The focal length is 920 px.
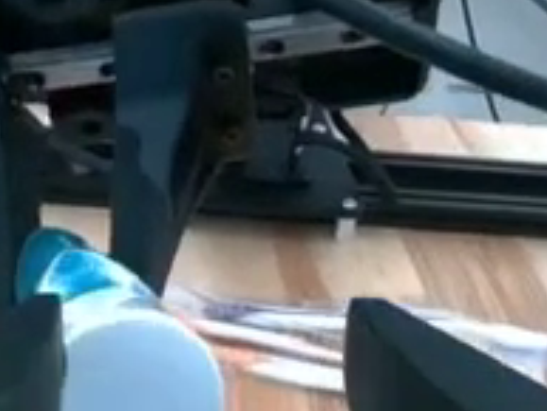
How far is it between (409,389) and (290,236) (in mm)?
521

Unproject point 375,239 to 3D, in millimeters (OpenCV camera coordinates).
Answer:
(63, 22, 624)

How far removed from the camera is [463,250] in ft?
2.076

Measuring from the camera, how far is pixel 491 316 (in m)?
0.574

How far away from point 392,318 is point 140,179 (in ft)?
0.362

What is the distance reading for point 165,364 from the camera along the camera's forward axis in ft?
0.379

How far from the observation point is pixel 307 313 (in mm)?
538

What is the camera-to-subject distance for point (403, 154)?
2.289 ft

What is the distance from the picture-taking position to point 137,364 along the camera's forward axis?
113 mm

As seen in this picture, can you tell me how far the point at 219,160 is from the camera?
237 mm

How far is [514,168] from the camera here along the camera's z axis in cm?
70.9

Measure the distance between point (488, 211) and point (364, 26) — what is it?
474 mm

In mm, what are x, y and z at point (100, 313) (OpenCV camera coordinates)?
(-22, 14, 116)

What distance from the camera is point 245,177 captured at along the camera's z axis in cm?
62.0

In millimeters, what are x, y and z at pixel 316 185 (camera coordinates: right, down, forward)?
(25, -14, 632)
